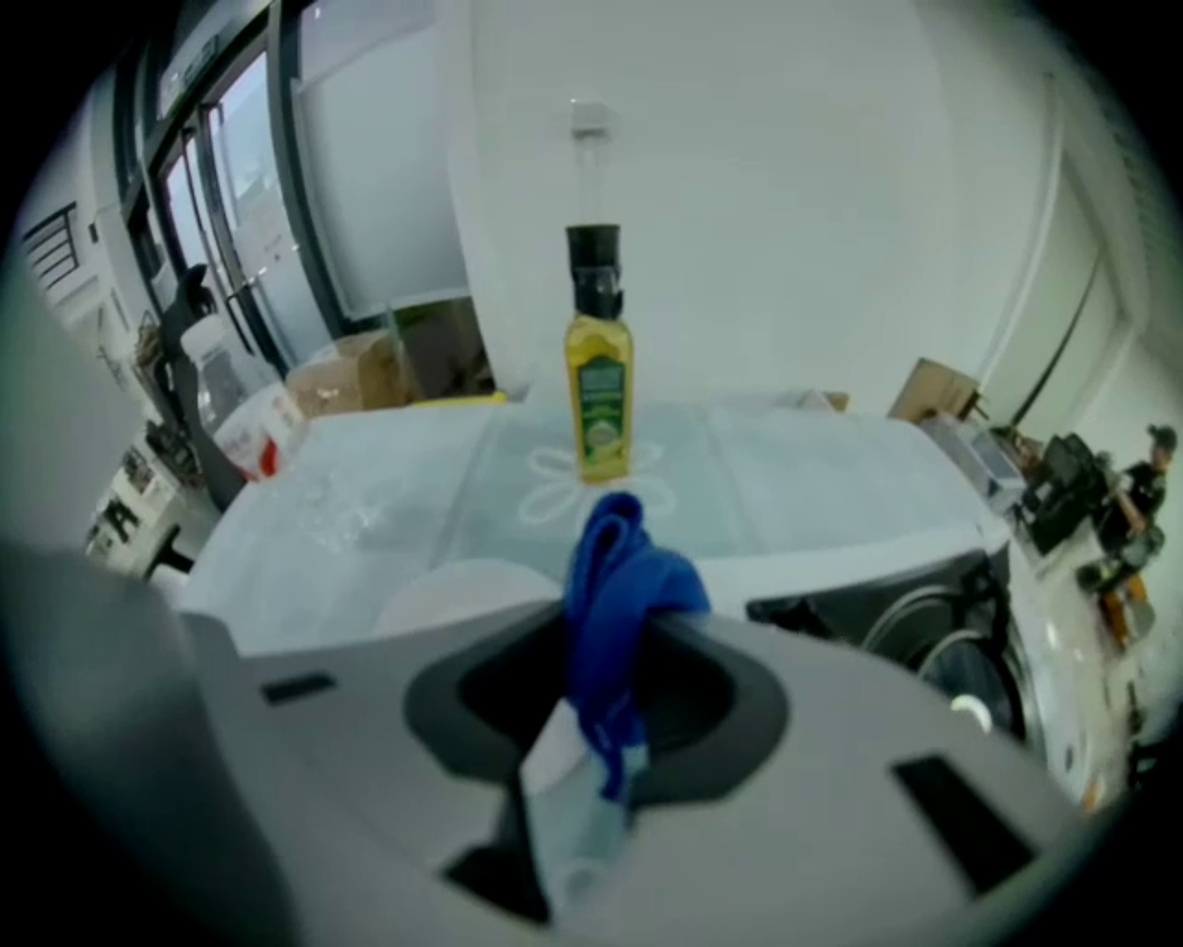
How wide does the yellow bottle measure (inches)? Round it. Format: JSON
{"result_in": 2}
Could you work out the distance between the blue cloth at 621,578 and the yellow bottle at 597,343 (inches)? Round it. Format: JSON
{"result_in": 6}
